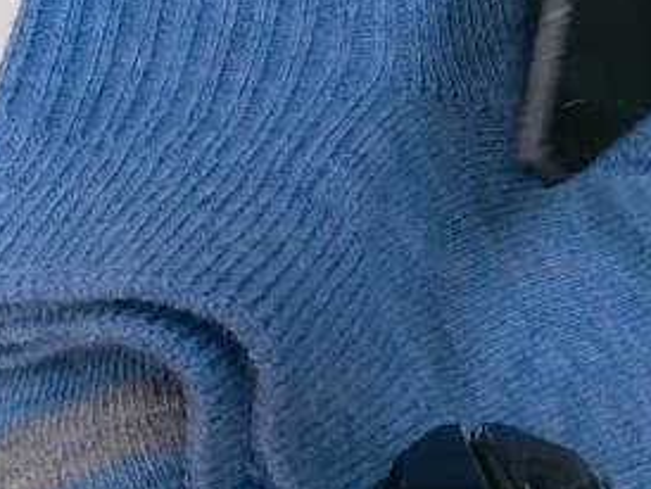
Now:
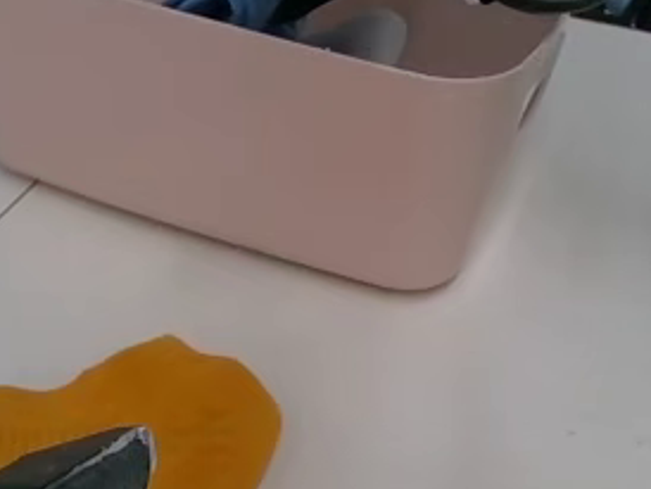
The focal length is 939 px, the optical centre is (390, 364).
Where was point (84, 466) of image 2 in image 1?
on the gripper
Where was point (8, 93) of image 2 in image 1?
out of view
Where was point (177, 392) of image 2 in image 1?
out of view
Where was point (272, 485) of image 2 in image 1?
out of view
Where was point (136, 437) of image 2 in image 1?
on the gripper
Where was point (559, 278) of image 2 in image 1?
out of view
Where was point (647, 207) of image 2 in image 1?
out of view
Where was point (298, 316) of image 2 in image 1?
out of view
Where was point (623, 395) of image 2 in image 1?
out of view
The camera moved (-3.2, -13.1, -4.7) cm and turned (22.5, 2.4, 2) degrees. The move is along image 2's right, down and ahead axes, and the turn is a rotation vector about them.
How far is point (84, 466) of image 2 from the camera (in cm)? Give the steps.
In image 1: it moves with the camera, so can't triangulate
Estimated depth ≈ 8.1 cm
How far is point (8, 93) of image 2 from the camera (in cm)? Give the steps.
In image 1: out of view, so can't triangulate
Estimated depth ≈ 35.8 cm
